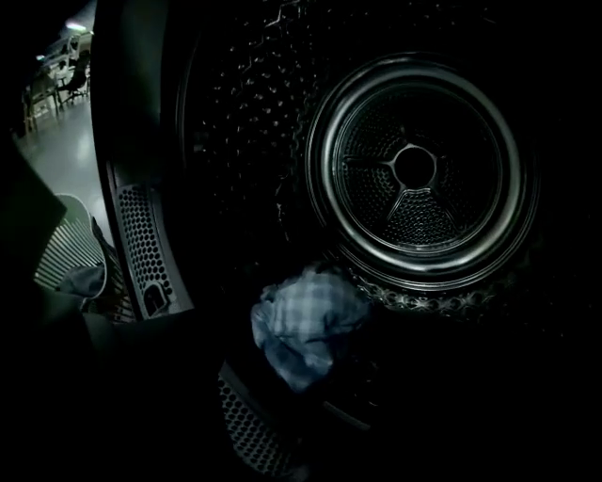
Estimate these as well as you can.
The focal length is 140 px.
(1) Kindly provide the distance between the surface at column 409, row 148 and the surface at column 407, row 190. Use inches. Spell it out.
Solution: four inches
(2) So is the surface at column 345, row 158 further from the camera than 20 inches, would you say? Return a boolean.
Solution: false
(3) Would you say the surface at column 373, row 150 lies more than 20 inches from where the camera is? Return a boolean.
Solution: false
(4) When you look at this photo, can you tell me which of the two, the surface at column 427, row 187 or the surface at column 356, row 150, is positioned farther away from the camera that took it?
Solution: the surface at column 356, row 150
(5) What's the camera depth reading for the surface at column 388, row 133? Use inches. Spell it out.
Solution: ten inches
(6) Report the point-to-point distance between the surface at column 388, row 133 and the surface at column 427, row 187. Use inches. Spell it out.
Solution: six inches
(7) What's the camera's distance to the surface at column 409, row 148? Use inches. Spell it out.
Solution: nine inches
